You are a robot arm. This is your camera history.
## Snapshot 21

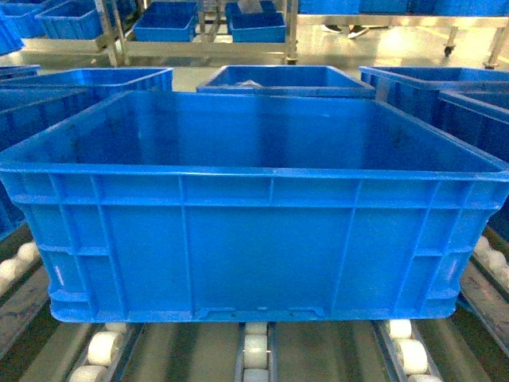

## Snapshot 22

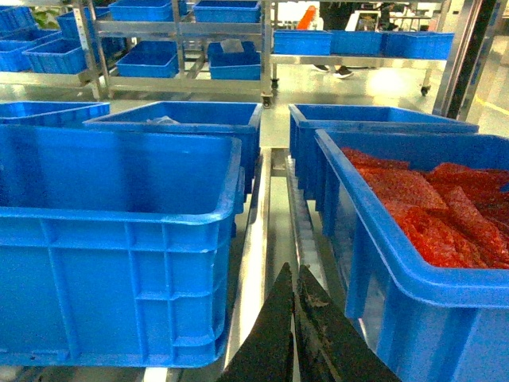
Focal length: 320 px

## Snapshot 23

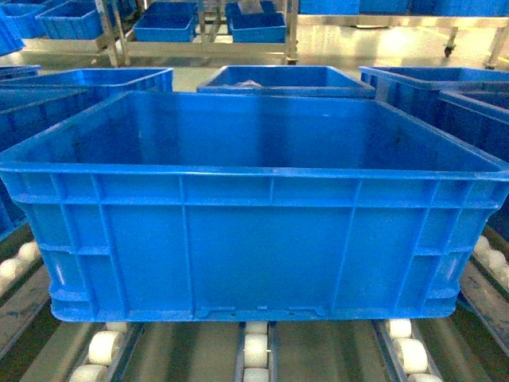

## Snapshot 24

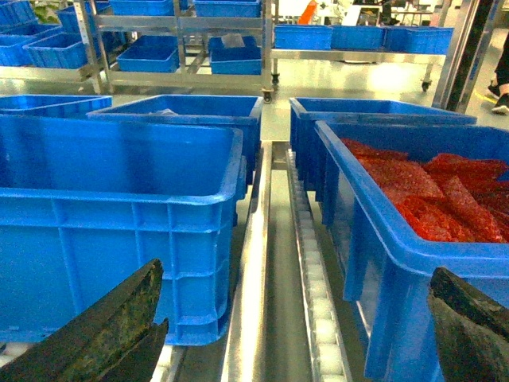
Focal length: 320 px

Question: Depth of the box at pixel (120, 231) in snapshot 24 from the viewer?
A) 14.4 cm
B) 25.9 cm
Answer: B)

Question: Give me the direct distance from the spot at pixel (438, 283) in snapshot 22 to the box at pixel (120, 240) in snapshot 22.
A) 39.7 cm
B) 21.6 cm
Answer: B)

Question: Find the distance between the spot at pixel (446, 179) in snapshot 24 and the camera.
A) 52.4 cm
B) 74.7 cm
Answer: A)

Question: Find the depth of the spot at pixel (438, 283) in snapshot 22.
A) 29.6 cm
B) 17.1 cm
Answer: B)

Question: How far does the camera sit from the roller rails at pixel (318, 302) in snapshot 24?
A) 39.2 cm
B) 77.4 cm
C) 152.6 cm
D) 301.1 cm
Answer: A)

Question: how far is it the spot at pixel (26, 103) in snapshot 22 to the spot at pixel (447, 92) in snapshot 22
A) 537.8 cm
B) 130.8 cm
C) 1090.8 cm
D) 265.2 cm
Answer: B)

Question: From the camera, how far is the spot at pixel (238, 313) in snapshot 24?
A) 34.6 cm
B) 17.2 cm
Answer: A)

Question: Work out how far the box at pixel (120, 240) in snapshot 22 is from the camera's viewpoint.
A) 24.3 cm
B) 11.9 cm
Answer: A)

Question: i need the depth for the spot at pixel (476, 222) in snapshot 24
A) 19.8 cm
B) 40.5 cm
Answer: B)

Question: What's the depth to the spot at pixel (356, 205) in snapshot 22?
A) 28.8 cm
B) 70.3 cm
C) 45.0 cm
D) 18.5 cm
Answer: A)

